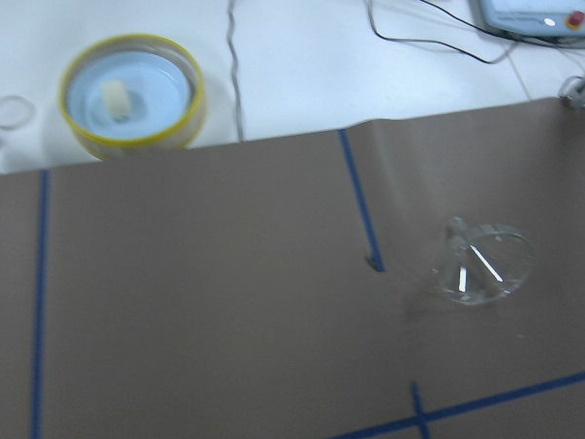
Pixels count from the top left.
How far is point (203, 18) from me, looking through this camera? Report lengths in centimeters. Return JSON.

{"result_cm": 80.6}

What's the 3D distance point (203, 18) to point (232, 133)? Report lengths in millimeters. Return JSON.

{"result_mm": 231}

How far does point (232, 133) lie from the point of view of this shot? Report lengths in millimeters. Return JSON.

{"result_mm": 747}

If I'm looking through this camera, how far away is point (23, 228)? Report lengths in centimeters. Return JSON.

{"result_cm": 54.6}

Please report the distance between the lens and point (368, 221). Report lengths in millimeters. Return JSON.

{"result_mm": 591}

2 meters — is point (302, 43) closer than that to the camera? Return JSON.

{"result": true}

